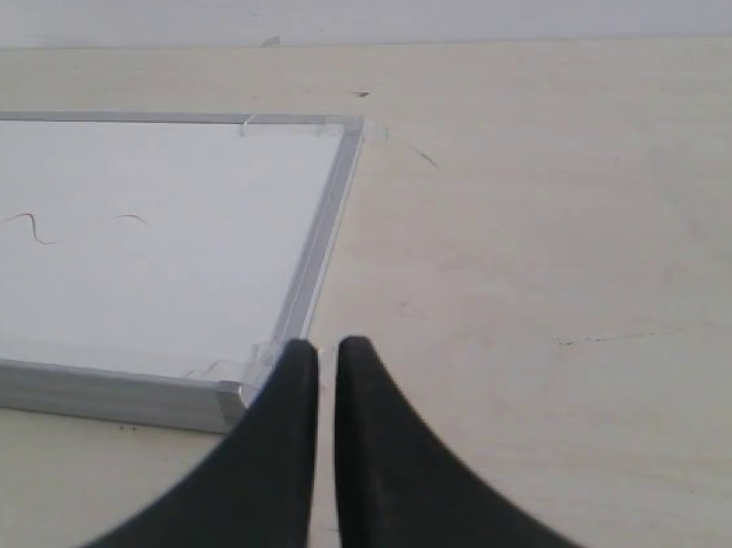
Input: In gripper-forward terms, how far away is the whiteboard at [153, 241] from the tips, in m? Roughly is fine.
Output: 0.26
Input: How far sideways must you move the gripper to be aligned with the whiteboard at [153, 241], in m? Roughly is fine. Positive means right.
Output: -0.11
